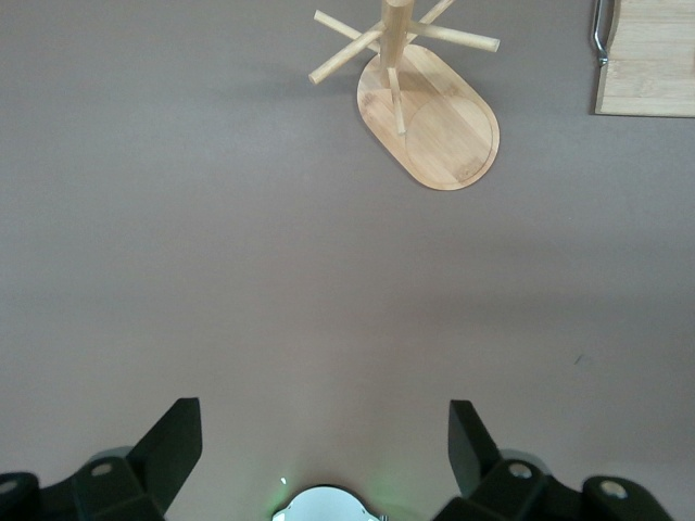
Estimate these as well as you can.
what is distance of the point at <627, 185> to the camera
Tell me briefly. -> Maybe 59.0 centimeters.
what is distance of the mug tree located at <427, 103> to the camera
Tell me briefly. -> Maybe 57.4 centimeters.
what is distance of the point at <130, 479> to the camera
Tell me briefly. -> Maybe 10.1 centimeters.
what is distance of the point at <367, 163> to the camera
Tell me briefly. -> Maybe 60.3 centimeters.
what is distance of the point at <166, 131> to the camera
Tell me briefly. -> Maybe 60.9 centimeters.
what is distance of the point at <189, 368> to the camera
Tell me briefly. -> Maybe 68.3 centimeters.
